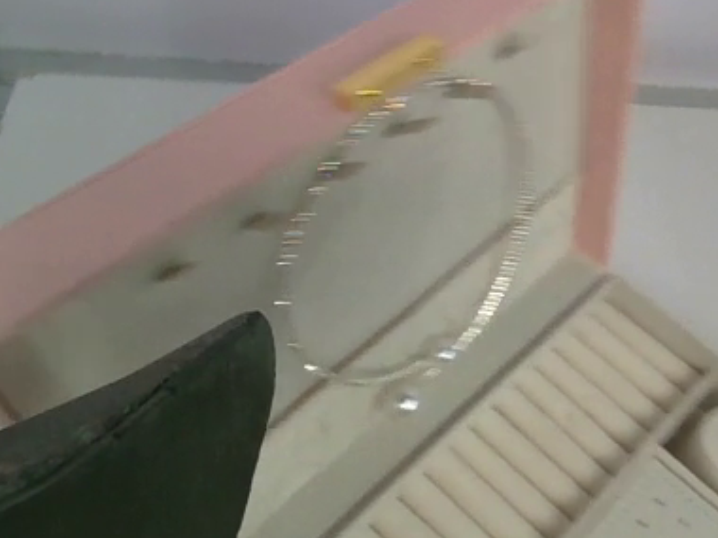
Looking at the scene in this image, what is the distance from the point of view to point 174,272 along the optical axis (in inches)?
7.75

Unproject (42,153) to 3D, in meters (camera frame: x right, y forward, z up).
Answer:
(-0.180, 0.514, 0.068)

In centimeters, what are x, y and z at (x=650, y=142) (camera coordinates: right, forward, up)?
(19.8, 52.3, 8.6)

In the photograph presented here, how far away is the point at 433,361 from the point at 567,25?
13.5 cm

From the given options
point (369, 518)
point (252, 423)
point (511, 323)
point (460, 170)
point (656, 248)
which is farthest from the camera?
point (656, 248)

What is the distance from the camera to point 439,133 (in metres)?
0.242

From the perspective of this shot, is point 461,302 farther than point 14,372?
Yes

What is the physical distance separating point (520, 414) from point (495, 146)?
0.128 meters

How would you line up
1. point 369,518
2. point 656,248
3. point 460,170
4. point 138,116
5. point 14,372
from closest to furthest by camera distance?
point 14,372, point 460,170, point 369,518, point 656,248, point 138,116

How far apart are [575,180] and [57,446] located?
285 mm

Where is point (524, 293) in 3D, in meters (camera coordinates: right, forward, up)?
(0.075, 0.361, -0.011)

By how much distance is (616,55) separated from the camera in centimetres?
28.8

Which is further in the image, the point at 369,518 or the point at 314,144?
the point at 369,518

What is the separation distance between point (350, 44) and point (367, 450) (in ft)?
0.547

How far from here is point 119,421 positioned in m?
0.101

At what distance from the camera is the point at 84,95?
54.0 centimetres

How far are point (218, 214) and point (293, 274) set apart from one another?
42 mm

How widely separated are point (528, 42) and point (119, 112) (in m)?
0.343

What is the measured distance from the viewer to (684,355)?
35.4 centimetres

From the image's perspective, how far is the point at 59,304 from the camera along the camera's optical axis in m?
0.179

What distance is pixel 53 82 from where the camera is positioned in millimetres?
548

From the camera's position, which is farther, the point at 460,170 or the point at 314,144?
the point at 460,170

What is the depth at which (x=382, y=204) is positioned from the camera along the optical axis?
0.799 ft
